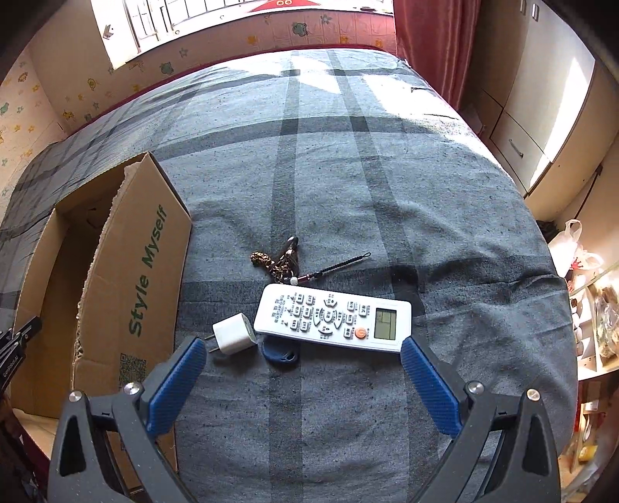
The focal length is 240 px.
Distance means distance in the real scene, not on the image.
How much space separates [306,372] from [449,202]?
25.3cm

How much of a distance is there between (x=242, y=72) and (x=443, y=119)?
555 mm

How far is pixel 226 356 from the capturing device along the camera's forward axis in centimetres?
19.7

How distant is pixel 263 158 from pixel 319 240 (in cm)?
16.6

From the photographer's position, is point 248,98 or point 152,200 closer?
point 152,200

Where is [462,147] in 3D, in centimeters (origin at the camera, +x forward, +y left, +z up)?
(28.9, -25.6, 19.7)

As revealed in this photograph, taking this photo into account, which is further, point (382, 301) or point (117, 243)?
point (382, 301)

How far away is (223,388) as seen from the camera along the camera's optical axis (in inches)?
7.22

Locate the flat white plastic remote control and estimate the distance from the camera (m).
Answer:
(333, 317), 0.194 m

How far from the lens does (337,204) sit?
25.9cm

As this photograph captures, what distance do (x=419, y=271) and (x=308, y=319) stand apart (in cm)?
11.8

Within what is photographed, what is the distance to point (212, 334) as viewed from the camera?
8.14 inches

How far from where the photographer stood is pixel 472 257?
0.672ft

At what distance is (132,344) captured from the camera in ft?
0.47

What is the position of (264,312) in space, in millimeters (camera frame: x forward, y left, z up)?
(200, 34, -38)

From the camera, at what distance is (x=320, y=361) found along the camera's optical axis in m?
0.19

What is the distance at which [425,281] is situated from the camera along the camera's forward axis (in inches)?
8.34

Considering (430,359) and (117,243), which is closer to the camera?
(430,359)
